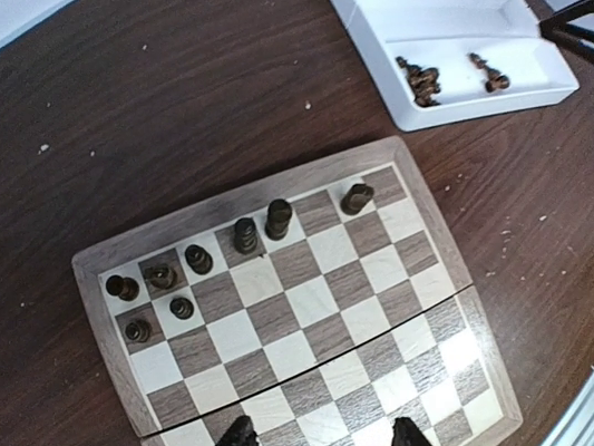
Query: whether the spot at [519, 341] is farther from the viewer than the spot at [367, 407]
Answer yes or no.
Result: Yes
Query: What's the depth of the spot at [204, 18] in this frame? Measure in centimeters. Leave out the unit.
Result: 35.1
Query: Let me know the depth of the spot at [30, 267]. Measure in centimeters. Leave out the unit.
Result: 26.6
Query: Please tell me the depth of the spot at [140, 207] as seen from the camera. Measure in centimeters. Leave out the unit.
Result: 29.3
